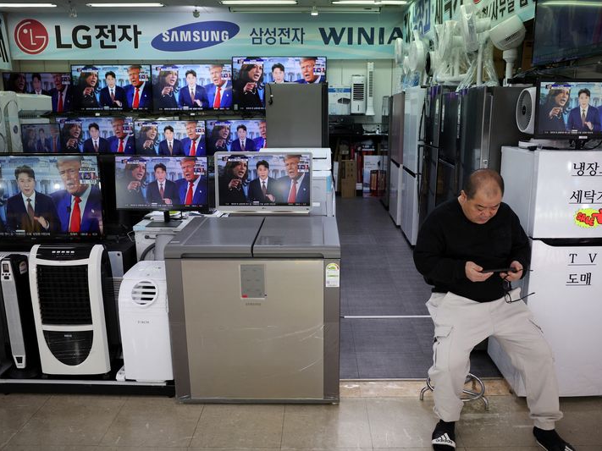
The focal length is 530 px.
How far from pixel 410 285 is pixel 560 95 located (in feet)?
8.22

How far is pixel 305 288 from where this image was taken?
2781mm

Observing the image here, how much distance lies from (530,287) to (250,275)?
151 cm

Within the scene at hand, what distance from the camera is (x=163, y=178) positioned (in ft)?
11.6

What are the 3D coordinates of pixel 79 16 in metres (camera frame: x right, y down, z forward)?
(-3.72, -3.51, 8.95)

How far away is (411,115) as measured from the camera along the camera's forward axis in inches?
248

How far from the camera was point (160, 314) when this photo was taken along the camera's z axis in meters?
2.92

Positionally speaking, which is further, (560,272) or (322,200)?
(322,200)

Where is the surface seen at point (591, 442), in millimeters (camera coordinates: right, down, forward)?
(1446, 1079, 2621)

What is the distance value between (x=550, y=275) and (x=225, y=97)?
6641 mm

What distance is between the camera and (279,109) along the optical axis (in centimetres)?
486

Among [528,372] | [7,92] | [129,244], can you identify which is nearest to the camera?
[528,372]

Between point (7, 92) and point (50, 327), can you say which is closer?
point (50, 327)

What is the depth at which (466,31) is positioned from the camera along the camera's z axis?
4890 millimetres

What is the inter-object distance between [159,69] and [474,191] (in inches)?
277

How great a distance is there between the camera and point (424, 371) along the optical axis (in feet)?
10.9

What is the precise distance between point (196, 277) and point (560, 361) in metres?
2.05

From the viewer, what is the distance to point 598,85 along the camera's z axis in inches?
106

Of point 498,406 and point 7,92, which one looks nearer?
point 498,406

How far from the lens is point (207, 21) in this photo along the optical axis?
902 centimetres

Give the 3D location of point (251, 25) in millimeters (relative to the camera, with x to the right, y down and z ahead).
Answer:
(-850, -3400, 9036)

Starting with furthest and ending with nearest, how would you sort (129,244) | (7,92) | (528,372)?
(7,92) → (129,244) → (528,372)

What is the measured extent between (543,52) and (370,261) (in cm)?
271
